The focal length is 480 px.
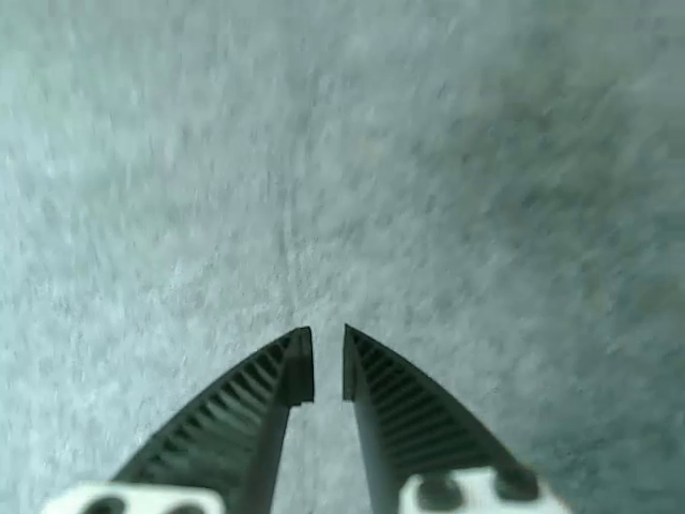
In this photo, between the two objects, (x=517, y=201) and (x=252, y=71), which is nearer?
(x=517, y=201)

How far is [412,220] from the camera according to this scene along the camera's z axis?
0.26m

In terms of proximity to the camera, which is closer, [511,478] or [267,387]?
[511,478]

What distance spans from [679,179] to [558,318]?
0.09 m

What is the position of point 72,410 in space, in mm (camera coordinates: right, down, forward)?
(-169, 96, 305)

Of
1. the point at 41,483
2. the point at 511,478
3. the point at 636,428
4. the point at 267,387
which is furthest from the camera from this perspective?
the point at 41,483

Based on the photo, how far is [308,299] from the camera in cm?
27.5

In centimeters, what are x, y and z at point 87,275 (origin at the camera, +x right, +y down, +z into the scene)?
(-15.8, 1.1, 30.3)

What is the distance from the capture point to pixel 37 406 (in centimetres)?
31.0

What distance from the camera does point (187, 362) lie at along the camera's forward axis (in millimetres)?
290

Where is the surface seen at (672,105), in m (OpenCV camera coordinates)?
(0.164, -0.075, 0.239)

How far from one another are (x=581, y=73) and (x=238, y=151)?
188 mm

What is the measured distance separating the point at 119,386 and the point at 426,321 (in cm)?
19.2

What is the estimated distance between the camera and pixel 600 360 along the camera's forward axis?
246 mm

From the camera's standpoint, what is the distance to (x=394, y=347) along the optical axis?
265mm

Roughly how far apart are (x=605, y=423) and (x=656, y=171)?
12.8 cm

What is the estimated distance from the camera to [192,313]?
28.9 cm

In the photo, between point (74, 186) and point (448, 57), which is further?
point (74, 186)

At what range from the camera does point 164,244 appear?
29.3 cm

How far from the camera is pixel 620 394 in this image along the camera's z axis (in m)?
0.24

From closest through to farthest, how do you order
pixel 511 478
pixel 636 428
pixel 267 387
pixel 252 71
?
1. pixel 511 478
2. pixel 267 387
3. pixel 636 428
4. pixel 252 71

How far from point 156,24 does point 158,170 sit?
0.09 meters

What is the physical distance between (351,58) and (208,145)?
97 millimetres
